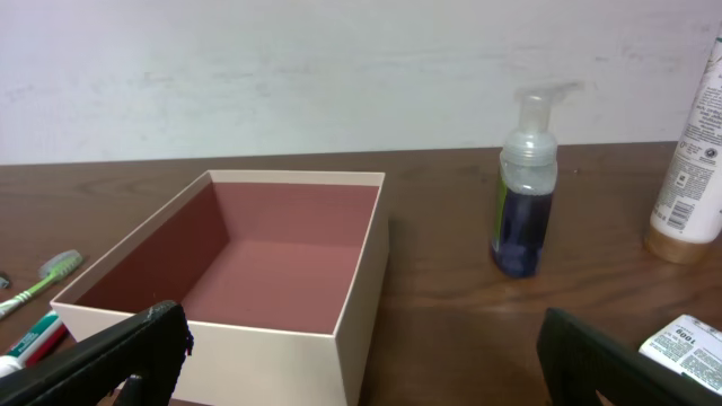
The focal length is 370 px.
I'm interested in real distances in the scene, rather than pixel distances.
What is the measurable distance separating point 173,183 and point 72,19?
0.288 m

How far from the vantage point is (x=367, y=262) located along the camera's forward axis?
0.264 meters

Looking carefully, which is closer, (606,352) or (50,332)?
(606,352)

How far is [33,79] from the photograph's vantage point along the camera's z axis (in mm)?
613

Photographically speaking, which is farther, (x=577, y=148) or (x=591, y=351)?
(x=577, y=148)

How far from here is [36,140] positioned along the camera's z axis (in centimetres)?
67.7

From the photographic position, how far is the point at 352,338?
0.225 meters

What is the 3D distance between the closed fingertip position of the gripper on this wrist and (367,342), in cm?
19.4

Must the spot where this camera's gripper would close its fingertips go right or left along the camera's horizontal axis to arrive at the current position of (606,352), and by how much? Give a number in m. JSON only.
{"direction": "right", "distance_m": 0.048}

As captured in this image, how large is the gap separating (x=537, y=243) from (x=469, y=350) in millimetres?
112

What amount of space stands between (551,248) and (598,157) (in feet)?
0.828

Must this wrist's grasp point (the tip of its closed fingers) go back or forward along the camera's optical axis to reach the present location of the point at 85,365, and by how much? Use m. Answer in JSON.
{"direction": "back", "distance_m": 0.029}

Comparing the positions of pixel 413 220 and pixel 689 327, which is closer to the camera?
pixel 689 327

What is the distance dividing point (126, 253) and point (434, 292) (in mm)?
256

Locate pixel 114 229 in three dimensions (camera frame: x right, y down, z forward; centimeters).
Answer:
(-31.2, 3.6, 46.6)

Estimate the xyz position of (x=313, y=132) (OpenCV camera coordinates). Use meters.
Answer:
(-0.073, -0.113, 0.599)

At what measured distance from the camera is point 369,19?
50.1cm

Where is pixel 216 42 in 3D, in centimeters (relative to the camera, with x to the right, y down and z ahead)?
(-21.1, -23.7, 54.2)

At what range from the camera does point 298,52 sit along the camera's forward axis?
535 millimetres

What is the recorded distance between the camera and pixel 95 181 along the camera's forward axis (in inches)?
23.69

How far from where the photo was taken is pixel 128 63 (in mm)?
577

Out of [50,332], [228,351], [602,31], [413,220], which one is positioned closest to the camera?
[228,351]

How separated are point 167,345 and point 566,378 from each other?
95mm

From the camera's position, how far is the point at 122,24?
21.51 inches

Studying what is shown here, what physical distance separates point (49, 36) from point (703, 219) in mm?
866

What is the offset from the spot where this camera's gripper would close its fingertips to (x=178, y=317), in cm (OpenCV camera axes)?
(-4.7, -0.4, 0.1)

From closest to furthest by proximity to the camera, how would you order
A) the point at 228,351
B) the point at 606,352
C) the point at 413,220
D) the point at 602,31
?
the point at 606,352, the point at 228,351, the point at 413,220, the point at 602,31
